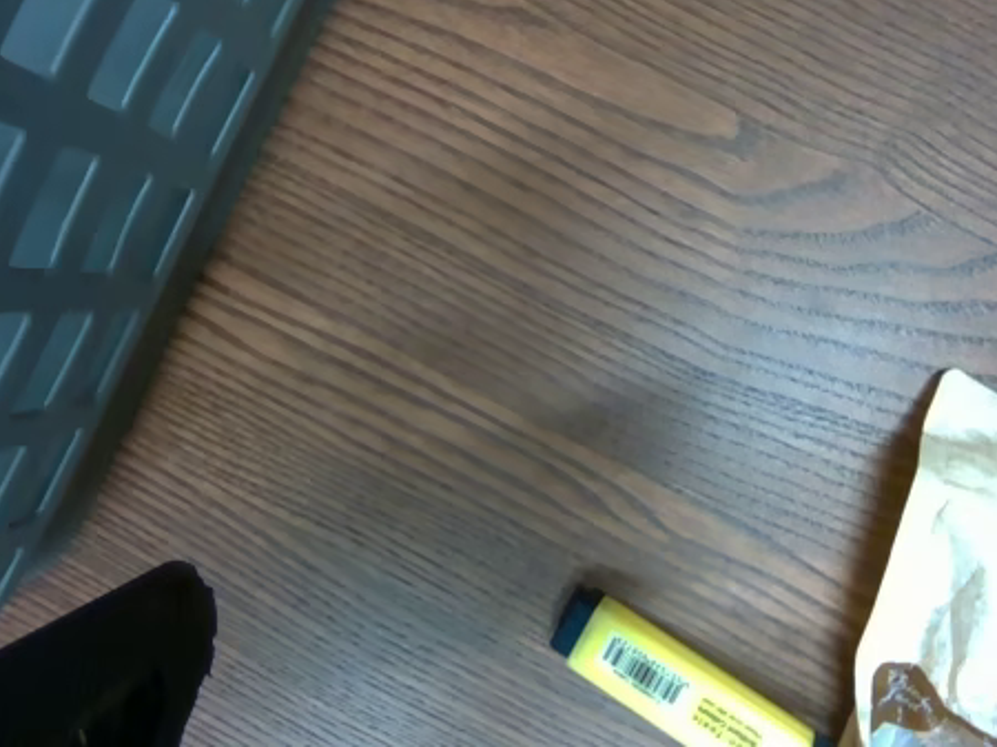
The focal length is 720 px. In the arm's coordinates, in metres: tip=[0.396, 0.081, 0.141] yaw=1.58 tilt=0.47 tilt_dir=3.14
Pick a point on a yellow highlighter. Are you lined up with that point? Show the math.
Yellow highlighter: pixel (641, 666)
Going straight down, the gripper lands at: (590, 458)
Error right in the picture ≈ 0.017 m
Error up in the picture ≈ -0.062 m
Picture right, in the arm's axes = (cos(yaw), sin(yaw)) = (cos(1.58), sin(1.58)) = (-0.009, 1.000)
Picture up, in the arm's axes = (-sin(yaw), cos(yaw)) = (-1.000, -0.009)
Move = error right × picture right + error up × picture up = 0.017 × (-0.009, 1.000) + (-0.062) × (-1.000, -0.009) = (0.062, 0.018) m
New position = tip + move = (0.396, 0.081) + (0.062, 0.018) = (0.458, 0.099) m
Length of the move = √(0.062² + 0.018²) = 0.065 m
Lined up (within 0.02 m)? 0.065 ≥ 0.02, so no
